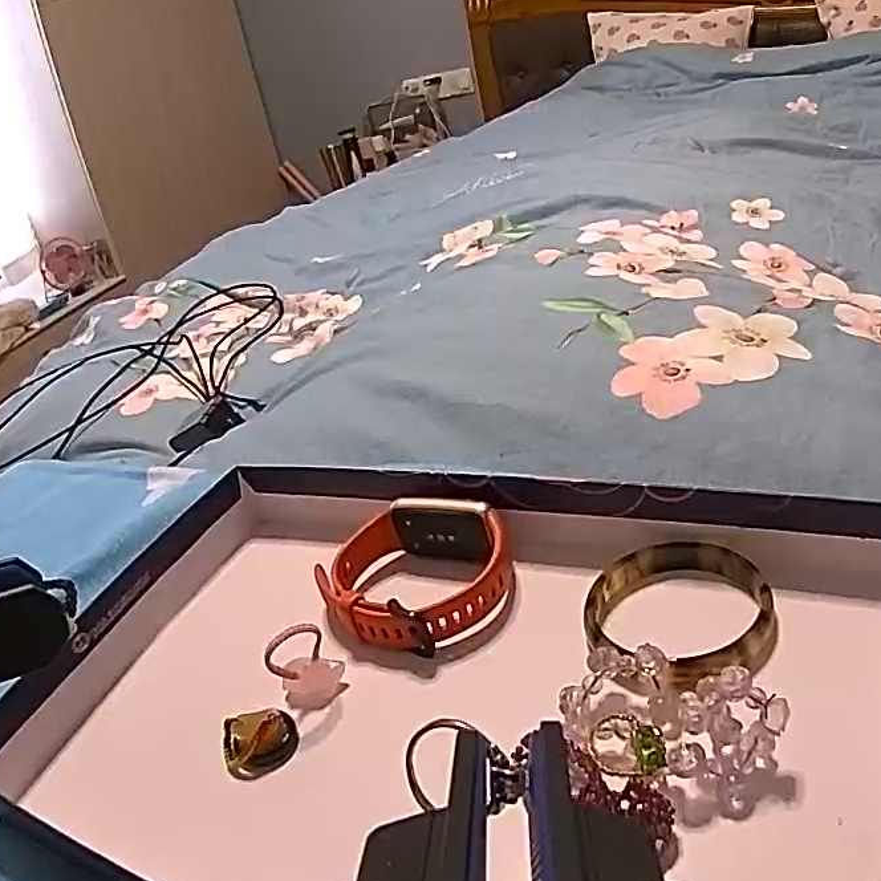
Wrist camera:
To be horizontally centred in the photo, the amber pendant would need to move right.
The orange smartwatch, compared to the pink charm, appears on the right side in the image.
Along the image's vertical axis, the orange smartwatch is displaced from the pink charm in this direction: up.
